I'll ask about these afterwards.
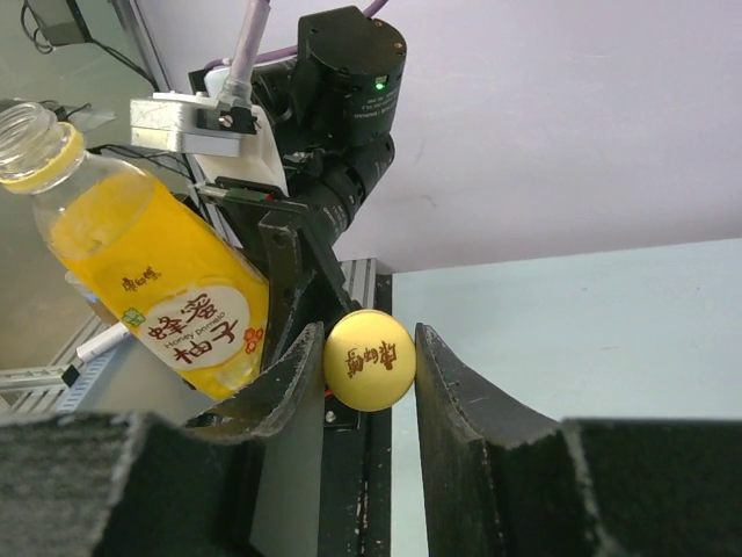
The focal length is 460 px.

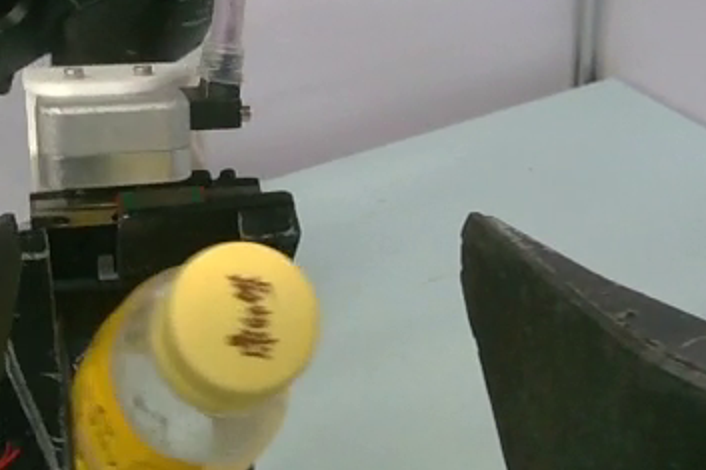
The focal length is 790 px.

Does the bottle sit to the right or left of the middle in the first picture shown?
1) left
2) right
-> 1
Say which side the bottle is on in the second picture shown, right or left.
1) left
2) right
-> 1
